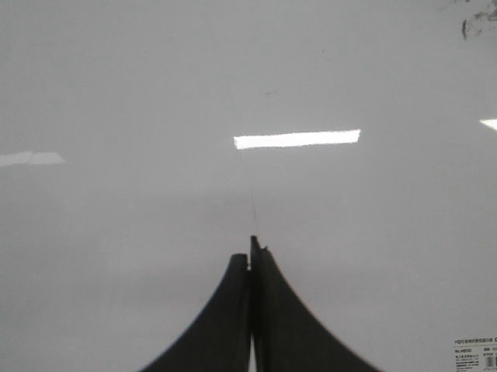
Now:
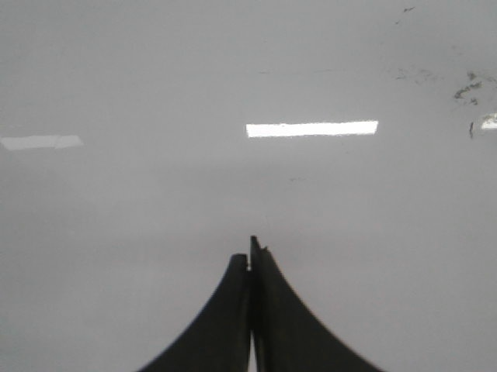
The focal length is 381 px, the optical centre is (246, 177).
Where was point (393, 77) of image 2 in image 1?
out of view
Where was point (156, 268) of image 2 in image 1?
[114, 205]
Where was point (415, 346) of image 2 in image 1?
[413, 281]
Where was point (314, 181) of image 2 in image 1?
[292, 95]
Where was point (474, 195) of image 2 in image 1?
[471, 103]
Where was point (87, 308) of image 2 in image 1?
[33, 257]
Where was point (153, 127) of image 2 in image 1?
[106, 39]
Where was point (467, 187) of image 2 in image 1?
[464, 94]
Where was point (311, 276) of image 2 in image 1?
[293, 205]
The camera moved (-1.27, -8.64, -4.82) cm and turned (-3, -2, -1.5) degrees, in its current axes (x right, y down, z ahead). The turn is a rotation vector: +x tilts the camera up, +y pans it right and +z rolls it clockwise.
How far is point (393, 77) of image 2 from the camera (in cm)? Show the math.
Same point in image 1: out of view, so can't triangulate
Depth by eye ≈ 34.2 cm
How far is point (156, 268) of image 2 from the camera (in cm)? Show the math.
Same point in image 1: (114, 205)
Lens distortion: small
Corrected for the turn = (114, 205) rotated by (3, 2, 1.5) degrees = (129, 182)
Shift in y = 182 - 268 = -86 px
Pixels from centre = 182 - 177 = 5 px
Depth = (focal length · move down - pixels from centre · move ahead) / shift = (381 · (-8.64) - 5 · (-4.82)) / (-86) = (-3291.84 - (-24.1)) / (-86) = -3267.74 / (-86) = 38.0 cm
